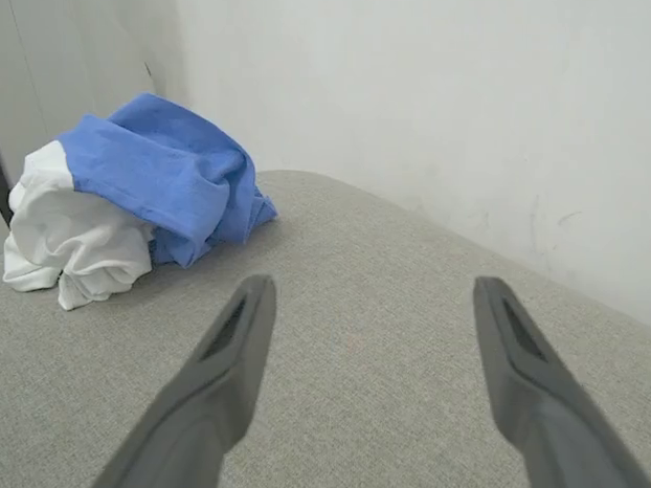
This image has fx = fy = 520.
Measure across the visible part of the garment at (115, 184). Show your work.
Real span: about 12.2 cm
Edge pixels: (89, 115), (149, 270)
Apparent span = sqrt((149 - 89)^2 + (270 - 115)^2) = 166 px
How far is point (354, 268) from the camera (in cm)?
39.9
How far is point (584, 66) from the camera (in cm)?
47.5
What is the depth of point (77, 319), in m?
0.332
